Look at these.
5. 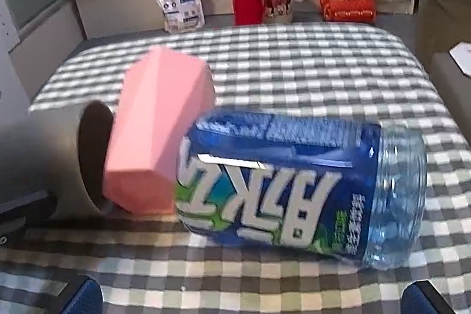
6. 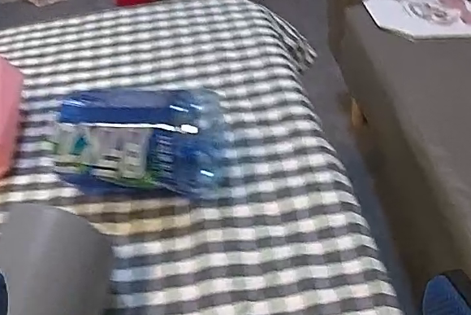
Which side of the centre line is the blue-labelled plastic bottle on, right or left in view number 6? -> left
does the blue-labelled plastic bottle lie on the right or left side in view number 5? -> right
